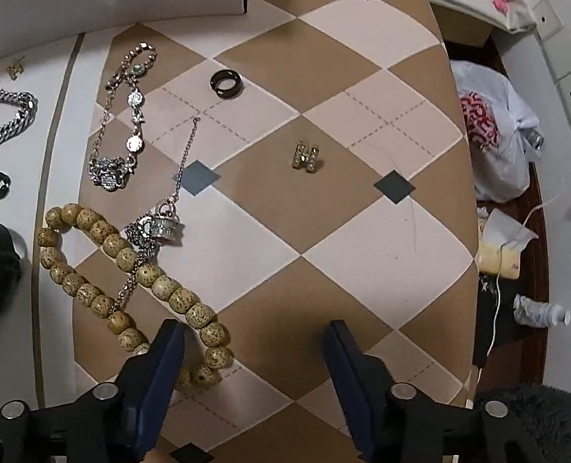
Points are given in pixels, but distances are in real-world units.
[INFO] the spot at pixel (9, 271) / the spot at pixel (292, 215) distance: 12.8cm
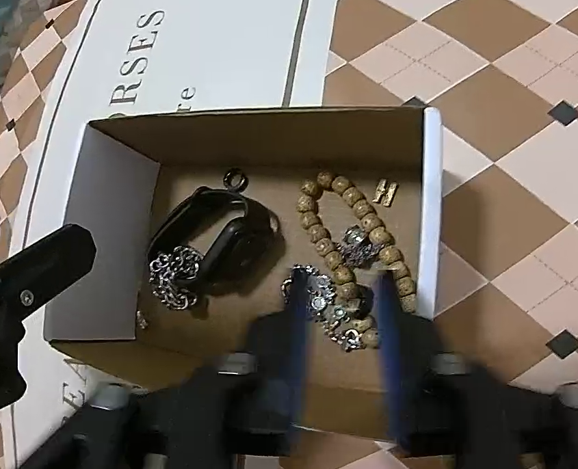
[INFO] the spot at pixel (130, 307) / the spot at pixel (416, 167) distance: 18.7cm
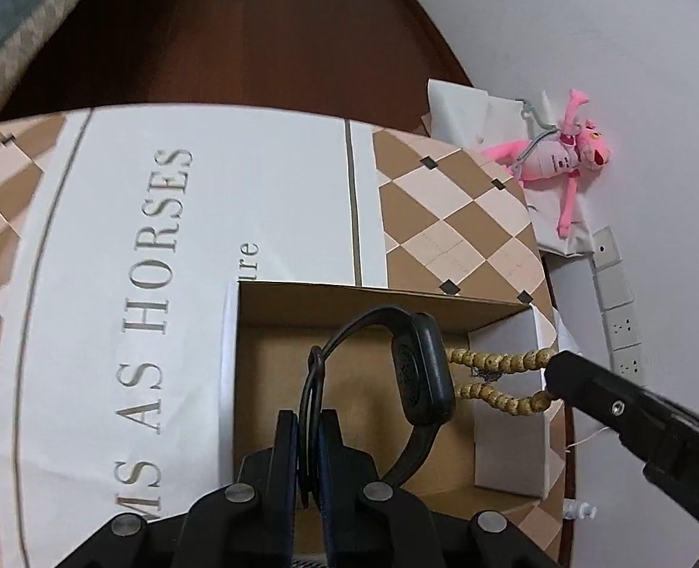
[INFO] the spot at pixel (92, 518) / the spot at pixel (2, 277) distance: 17.6cm
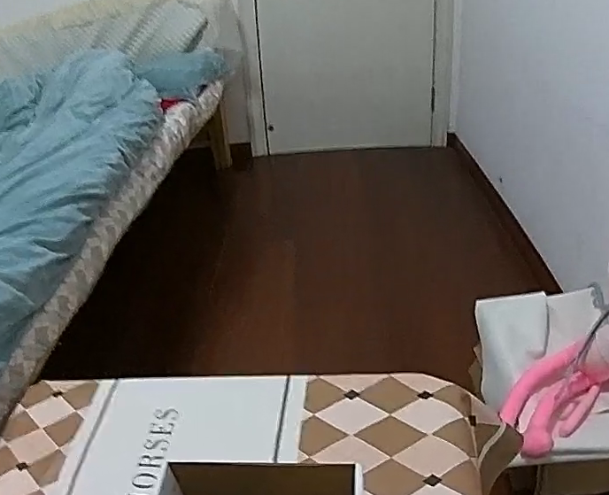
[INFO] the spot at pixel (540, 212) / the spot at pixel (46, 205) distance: 129.5cm
